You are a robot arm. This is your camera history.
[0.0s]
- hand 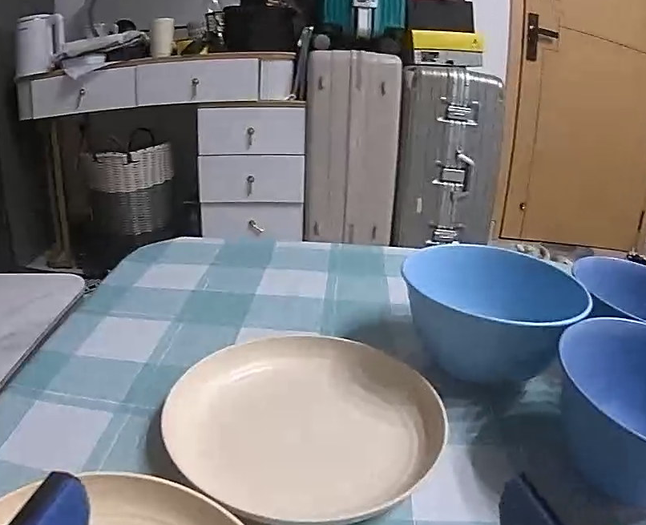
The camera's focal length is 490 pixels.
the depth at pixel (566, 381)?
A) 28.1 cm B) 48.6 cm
A

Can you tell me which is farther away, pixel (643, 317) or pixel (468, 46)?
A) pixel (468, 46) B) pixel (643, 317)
A

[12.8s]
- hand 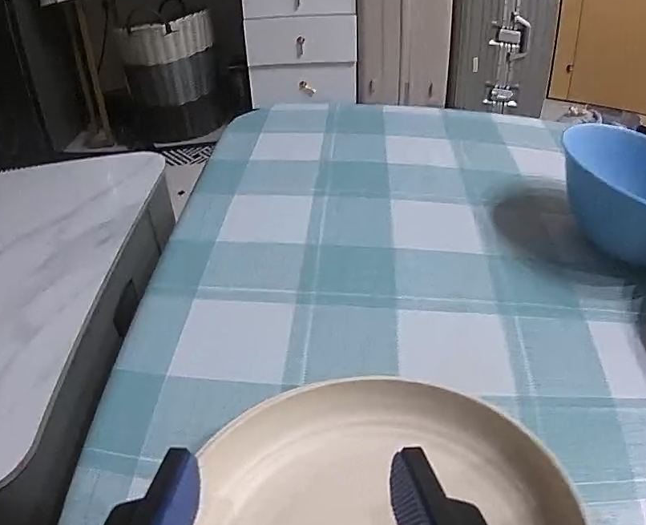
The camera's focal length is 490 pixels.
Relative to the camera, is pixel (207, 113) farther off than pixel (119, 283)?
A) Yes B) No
A

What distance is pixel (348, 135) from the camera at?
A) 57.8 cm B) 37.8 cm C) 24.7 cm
A

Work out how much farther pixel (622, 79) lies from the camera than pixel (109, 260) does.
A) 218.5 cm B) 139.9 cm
B

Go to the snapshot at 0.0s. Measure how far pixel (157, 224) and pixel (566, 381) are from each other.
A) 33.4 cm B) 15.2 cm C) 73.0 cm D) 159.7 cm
D

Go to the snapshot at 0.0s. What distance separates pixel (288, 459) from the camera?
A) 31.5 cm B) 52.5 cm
A

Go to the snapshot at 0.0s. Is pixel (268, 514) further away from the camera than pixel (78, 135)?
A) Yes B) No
B

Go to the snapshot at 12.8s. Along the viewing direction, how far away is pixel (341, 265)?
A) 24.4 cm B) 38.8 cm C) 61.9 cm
B

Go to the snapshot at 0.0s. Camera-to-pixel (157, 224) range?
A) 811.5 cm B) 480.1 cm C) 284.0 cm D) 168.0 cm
D

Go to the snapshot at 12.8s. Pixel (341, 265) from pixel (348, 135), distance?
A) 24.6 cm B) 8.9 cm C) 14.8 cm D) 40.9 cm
A

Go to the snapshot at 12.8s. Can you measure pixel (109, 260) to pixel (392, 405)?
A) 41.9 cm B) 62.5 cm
A

